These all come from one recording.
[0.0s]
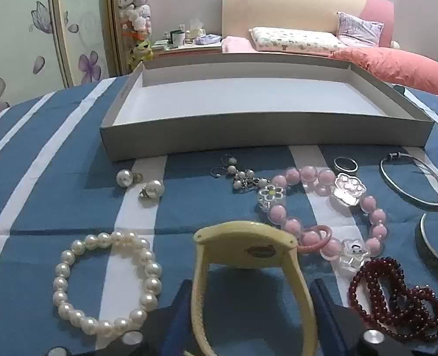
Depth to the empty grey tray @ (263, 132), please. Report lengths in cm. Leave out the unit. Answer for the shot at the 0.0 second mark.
21.4
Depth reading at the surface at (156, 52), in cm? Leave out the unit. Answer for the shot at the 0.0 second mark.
176.5
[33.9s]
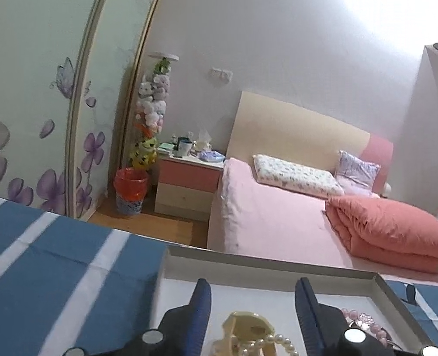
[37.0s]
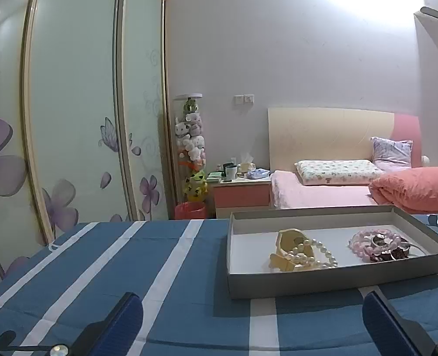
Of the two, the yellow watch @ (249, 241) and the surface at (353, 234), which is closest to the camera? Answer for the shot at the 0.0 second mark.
yellow watch @ (249, 241)
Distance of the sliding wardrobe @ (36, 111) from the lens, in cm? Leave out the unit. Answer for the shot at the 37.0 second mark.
83.9
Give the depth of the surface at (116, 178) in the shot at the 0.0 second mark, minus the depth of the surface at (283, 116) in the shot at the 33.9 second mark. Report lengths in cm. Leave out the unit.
-186.7
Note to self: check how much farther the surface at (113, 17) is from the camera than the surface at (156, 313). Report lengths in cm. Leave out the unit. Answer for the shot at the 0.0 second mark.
166.6
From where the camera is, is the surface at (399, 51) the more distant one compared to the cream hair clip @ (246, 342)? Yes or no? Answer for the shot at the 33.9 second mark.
Yes
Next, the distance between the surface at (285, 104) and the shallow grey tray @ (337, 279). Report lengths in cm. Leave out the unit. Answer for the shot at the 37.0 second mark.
213.6
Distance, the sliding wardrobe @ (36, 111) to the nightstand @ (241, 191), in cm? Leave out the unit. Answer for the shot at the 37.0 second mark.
155.3
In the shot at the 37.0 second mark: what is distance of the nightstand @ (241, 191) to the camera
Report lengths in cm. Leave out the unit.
205.6
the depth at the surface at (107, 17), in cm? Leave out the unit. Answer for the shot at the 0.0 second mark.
170.2
